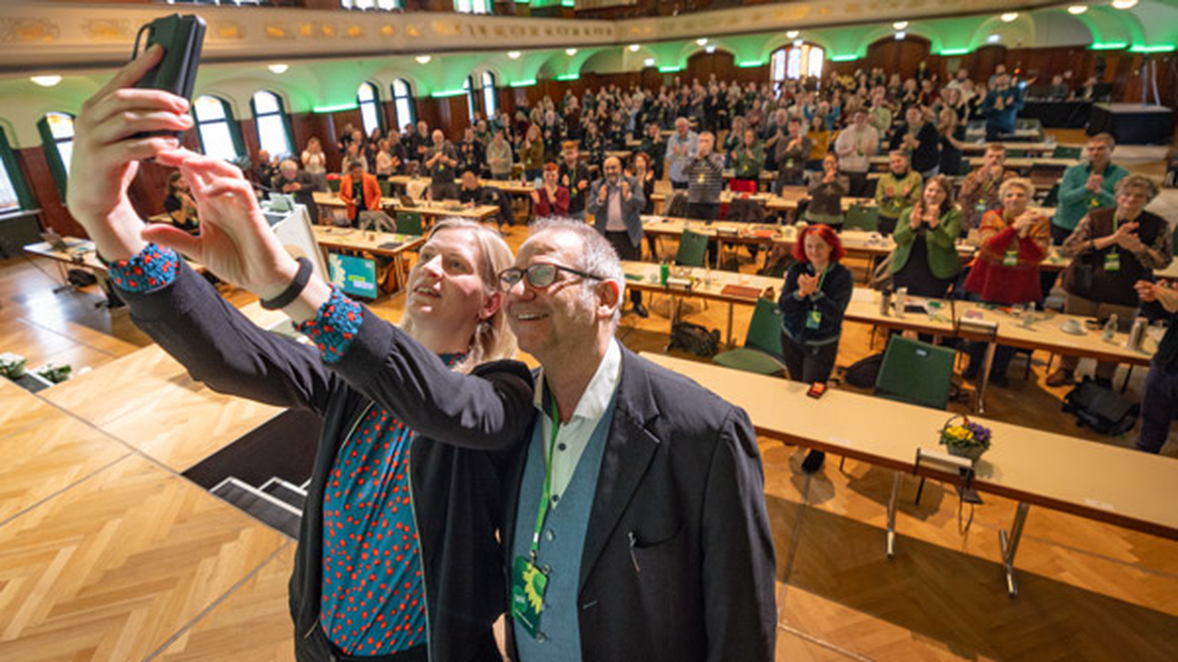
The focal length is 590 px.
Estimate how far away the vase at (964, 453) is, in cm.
291.4
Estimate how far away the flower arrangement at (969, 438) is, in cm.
293.4
